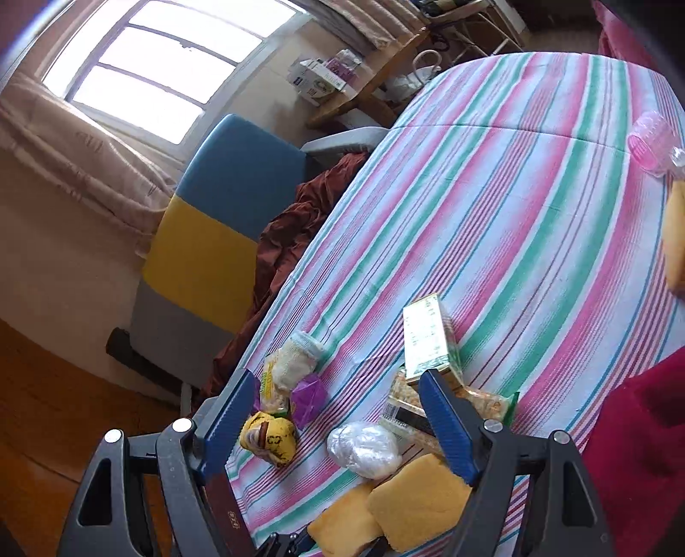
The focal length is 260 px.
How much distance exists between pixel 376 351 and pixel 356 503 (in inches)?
5.63

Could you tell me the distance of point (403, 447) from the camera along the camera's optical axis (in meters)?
0.179

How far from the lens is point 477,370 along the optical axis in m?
0.163

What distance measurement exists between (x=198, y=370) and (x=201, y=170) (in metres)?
0.843

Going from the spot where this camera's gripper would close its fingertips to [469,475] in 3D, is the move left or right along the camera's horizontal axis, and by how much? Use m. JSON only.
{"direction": "right", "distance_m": 0.038}

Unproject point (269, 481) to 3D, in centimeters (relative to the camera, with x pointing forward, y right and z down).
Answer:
(28.0, -8.9, 24.2)

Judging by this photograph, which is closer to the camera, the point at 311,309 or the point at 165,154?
the point at 311,309

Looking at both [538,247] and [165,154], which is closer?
[538,247]

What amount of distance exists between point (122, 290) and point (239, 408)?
1402 millimetres

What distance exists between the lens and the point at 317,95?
0.894 meters

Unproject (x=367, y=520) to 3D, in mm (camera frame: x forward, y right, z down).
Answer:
(137, 22, 158)

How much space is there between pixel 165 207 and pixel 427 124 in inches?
40.64

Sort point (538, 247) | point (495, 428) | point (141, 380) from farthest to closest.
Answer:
point (141, 380) > point (538, 247) > point (495, 428)

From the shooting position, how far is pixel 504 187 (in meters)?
0.193

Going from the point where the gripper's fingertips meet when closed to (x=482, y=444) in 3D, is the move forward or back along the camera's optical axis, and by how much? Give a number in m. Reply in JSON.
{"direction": "back", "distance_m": 0.066}

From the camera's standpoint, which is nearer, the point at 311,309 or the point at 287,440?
the point at 287,440

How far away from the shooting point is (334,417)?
254mm

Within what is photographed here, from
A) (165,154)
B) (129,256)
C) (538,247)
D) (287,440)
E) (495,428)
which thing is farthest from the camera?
(129,256)

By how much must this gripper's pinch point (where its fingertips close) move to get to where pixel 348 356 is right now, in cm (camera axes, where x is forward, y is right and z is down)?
(14.7, 1.2, 2.4)

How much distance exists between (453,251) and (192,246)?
92.1 centimetres

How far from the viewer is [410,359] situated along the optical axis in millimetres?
159

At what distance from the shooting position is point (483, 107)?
243 mm

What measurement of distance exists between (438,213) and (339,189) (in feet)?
1.161

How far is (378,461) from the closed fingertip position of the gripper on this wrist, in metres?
0.089

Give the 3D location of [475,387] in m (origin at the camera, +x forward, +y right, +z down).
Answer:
(0.159, 0.097, 0.061)

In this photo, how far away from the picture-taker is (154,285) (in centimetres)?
88.3

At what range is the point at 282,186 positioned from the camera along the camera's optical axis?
85.6 centimetres
